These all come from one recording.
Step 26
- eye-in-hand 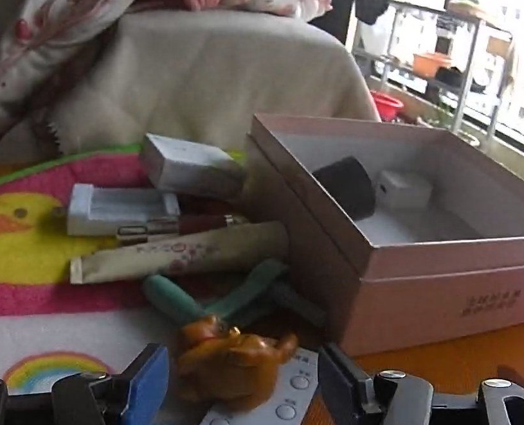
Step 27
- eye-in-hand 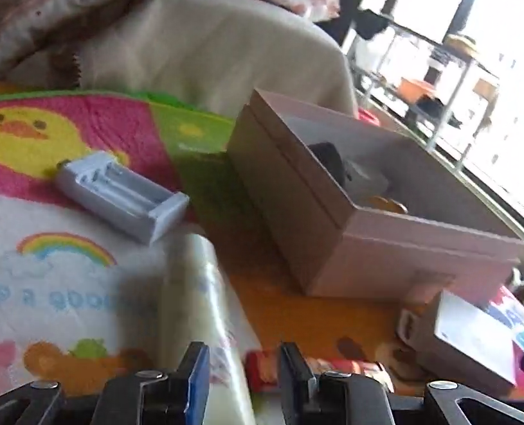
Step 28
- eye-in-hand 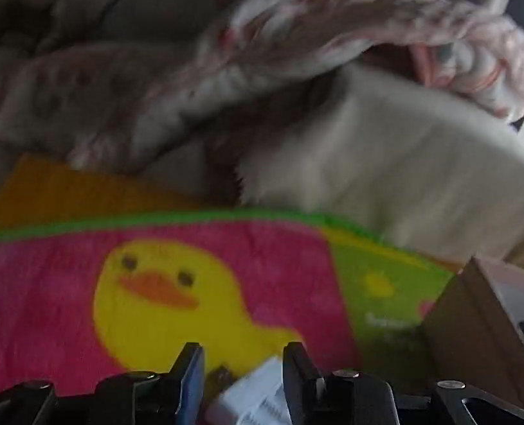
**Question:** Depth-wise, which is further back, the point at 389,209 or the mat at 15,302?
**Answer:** point at 389,209

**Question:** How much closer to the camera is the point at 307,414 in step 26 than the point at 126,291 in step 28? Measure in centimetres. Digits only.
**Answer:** 4.8

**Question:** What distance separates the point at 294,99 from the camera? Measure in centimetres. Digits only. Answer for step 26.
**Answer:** 50.7

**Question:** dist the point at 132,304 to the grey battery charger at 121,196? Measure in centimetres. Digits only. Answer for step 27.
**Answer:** 9.3

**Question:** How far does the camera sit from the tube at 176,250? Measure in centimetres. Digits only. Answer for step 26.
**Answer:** 26.7

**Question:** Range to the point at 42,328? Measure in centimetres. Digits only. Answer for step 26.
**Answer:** 22.0

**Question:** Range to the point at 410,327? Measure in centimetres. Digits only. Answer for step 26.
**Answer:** 24.0

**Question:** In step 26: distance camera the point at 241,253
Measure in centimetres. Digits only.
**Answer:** 28.1

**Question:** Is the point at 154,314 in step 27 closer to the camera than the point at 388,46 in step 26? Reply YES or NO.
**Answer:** YES

